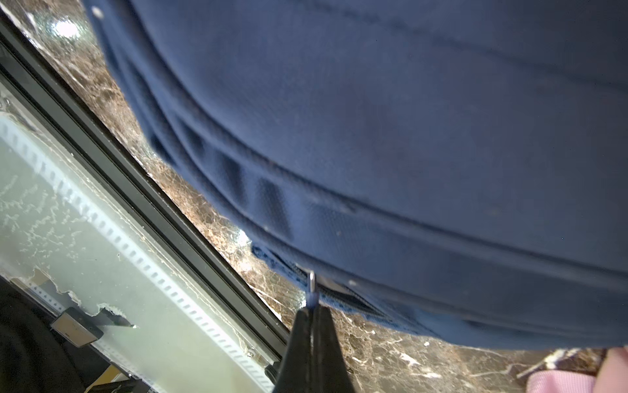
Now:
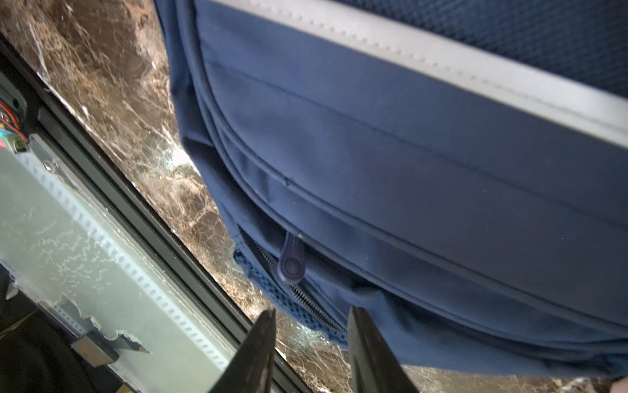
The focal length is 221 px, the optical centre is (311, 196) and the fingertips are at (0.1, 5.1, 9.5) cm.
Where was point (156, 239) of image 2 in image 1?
[132, 189]
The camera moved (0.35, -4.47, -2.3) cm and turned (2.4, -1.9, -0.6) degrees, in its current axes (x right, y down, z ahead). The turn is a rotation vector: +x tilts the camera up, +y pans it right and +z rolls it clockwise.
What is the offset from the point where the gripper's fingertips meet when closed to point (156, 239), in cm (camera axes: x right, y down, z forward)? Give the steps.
Same point in image 1: (132, 189)
Lens distortion: small
Without the rotation = (132, 189) rotated by (-2.4, 1.9, 0.6) degrees = (144, 197)
Disparity in y = 197 − 239 = -42 px
Pixels from centre = 197 − 196 = 1 px
Depth = (focal length × move down − pixels from centre × move ahead) ÷ disparity = (221 × (-4.47) − 1 × (-2.3)) ÷ (-42) = (-987.87 − (-2.3)) ÷ (-42) = -985.57 ÷ (-42) = 23.5 cm
Right of the camera ≈ -16.6 cm
Down from the camera ≈ 4.4 cm
Offset = (right, down, depth) − fingertips = (-16.6, 4.4, 23.5) − (0.1, 5.1, 9.5) = (-16.7, -0.7, 14.0) cm
Between the fingers? no
